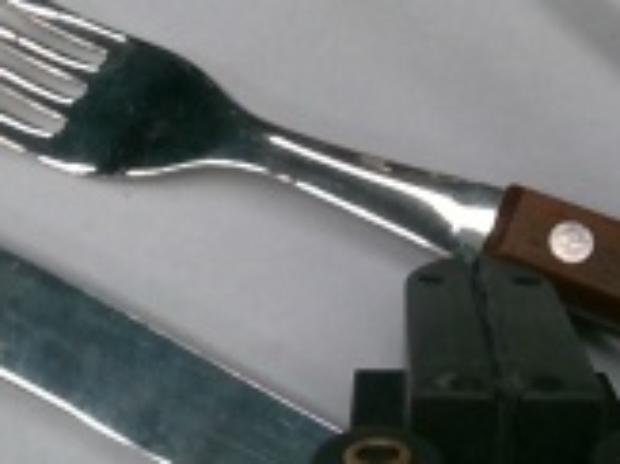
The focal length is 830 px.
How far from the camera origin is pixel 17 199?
12.4 centimetres

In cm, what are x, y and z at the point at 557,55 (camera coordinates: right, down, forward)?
(3.9, -2.8, 12.8)

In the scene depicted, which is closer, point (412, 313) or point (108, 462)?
point (412, 313)

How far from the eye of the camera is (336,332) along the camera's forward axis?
11.3 cm

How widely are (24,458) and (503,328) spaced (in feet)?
0.216

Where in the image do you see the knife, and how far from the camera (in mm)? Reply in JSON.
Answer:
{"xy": [39, 328], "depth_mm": 116}

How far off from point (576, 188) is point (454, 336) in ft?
0.158

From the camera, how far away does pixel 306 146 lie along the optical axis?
4.81 inches

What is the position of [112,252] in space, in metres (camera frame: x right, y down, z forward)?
(-0.028, 0.003, 0.120)

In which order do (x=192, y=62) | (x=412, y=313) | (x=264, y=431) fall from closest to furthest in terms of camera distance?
(x=412, y=313), (x=264, y=431), (x=192, y=62)

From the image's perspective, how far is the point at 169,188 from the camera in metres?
0.124

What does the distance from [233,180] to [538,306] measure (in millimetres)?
53

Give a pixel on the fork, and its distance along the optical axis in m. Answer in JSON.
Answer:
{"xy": [131, 108], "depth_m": 0.127}

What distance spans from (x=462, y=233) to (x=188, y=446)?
47mm

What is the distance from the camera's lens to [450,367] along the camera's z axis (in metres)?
0.075

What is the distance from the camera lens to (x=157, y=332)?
0.374ft

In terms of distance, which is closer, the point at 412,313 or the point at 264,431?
the point at 412,313

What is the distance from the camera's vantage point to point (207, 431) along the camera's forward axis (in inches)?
4.28

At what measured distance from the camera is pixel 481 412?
7.1 centimetres
